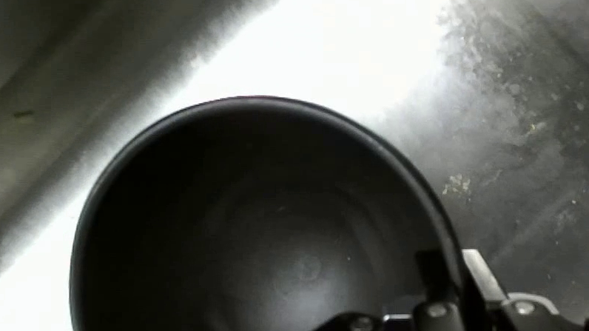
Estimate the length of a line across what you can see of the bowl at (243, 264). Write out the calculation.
Actual span ≈ 11.6 cm
Edge pixels: (72, 322), (404, 157)
Span in the image = √((404 - 72)² + (322 - 157)²) = 371 px
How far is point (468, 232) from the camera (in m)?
0.22
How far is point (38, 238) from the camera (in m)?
0.22
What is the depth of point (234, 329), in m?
0.20
